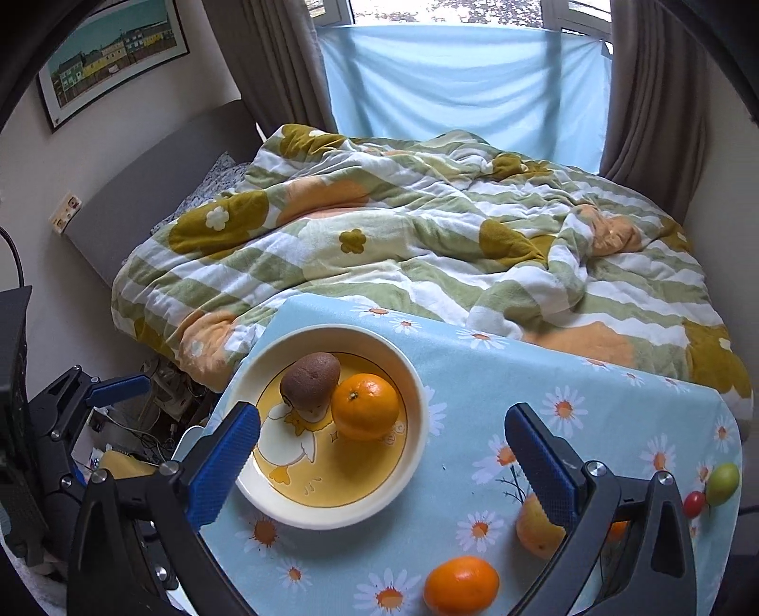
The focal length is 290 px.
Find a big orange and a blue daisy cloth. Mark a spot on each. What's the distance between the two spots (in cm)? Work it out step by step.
Big orange: pixel (365, 403), depth ≈ 22.5 cm
Blue daisy cloth: pixel (441, 497), depth ≈ 21.8 cm
Offset across the image ≈ 11.0 cm
Depth offset = 22.5 - 21.8 = 0.7 cm
Straight-line distance = √(offset across the image² + depth offset²) = √(11.0² + 0.7²) = 11.0 cm
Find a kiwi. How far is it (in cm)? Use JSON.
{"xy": [309, 381], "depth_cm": 25.9}
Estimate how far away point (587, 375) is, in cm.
25.3
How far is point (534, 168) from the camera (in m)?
0.82
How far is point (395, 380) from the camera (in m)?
0.28
